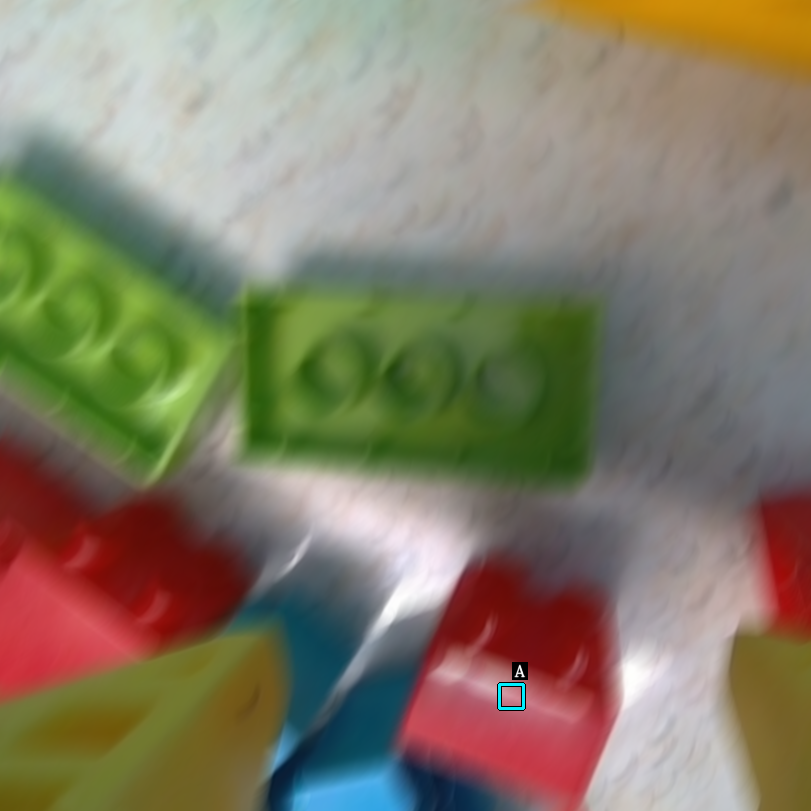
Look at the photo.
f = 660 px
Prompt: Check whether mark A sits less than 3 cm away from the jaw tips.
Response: yes

